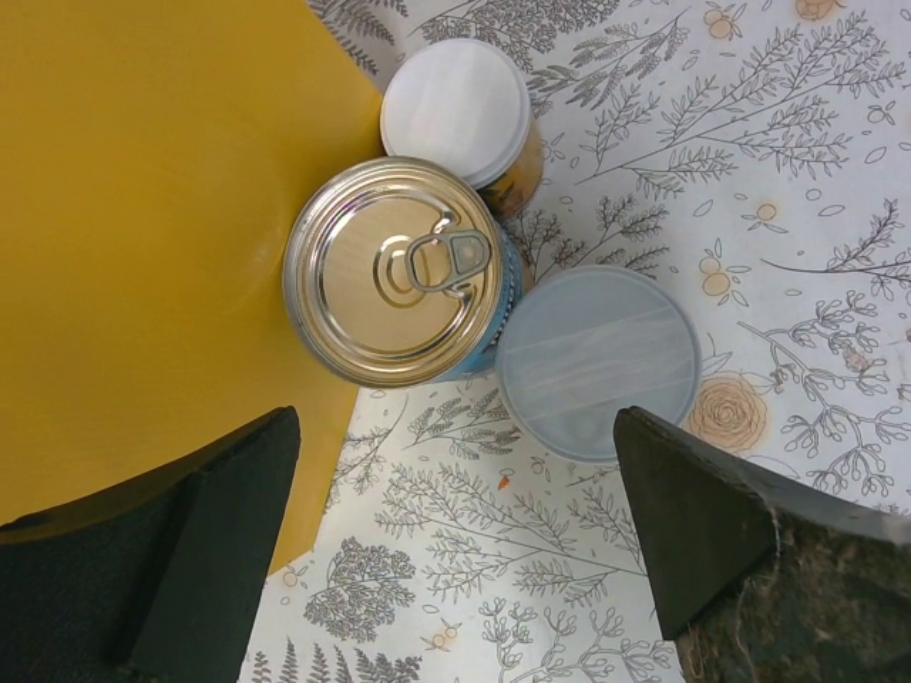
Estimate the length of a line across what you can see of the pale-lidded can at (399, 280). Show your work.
Real span ≈ 8.3 cm
Edges: (355, 381), (447, 171)
Span in the image = sqrt((447 - 355)^2 + (381 - 171)^2) = 229 px
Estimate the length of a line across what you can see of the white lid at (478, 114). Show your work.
Real span ≈ 6.5 cm
Edges: (392, 81), (527, 134)
Span in the image = sqrt((527 - 392)^2 + (134 - 81)^2) = 145 px
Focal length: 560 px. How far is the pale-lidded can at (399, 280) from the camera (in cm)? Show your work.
Distance = focal length * real span / span in the image = 560 * 8.3 / 229 = 20.3 cm
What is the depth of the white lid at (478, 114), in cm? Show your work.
Distance = focal length * real span / span in the image = 560 * 6.5 / 145 = 25.1 cm
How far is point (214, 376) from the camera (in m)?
0.195
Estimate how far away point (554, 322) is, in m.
0.212
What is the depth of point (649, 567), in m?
0.125
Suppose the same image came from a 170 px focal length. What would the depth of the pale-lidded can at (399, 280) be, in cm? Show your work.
Distance = focal length * real span / span in the image = 170 * 8.3 / 229 = 6.2 cm
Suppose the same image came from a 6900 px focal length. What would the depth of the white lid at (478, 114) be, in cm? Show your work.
Distance = focal length * real span / span in the image = 6900 * 6.5 / 145 = 309.3 cm
